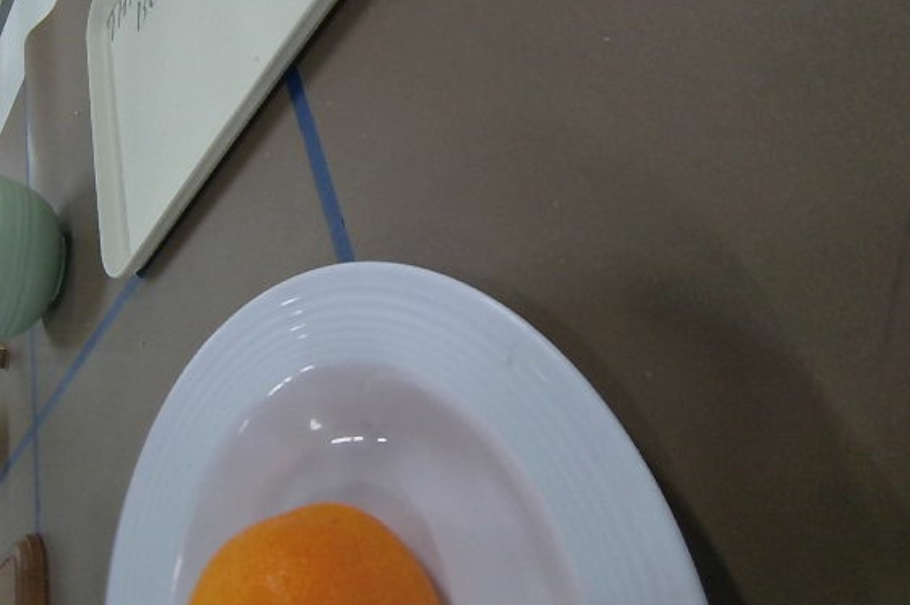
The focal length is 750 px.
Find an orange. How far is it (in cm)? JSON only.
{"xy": [314, 566], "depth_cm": 19.9}
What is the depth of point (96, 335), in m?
0.507
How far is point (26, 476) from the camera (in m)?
0.582
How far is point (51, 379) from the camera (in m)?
0.571
